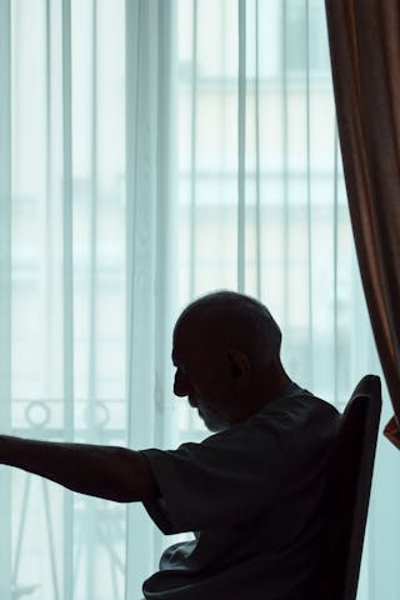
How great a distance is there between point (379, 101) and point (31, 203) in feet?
2.75

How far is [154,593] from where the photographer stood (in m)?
2.44

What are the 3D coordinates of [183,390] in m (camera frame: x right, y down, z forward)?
(-0.03, 0.15, 2.49)

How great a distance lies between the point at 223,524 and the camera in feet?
7.61

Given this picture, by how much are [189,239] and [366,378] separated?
995 mm

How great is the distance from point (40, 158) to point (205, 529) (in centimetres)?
139

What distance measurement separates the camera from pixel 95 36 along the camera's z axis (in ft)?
11.4

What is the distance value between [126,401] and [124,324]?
0.18 metres

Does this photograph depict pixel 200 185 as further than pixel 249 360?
Yes

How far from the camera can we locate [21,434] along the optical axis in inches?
134

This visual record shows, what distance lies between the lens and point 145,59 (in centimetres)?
346

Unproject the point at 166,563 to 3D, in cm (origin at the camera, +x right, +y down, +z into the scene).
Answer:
(-6, 48, 264)

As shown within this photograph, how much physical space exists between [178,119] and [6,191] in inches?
17.1

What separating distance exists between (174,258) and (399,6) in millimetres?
764

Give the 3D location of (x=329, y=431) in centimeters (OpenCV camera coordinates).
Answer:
(22, 22, 242)

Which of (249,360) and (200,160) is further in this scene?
(200,160)

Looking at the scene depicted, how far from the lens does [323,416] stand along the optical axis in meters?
2.44

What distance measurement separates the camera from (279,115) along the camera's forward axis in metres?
3.42

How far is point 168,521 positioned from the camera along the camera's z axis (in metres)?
2.29

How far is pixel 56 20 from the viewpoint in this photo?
348cm

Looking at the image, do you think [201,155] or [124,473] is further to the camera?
[201,155]
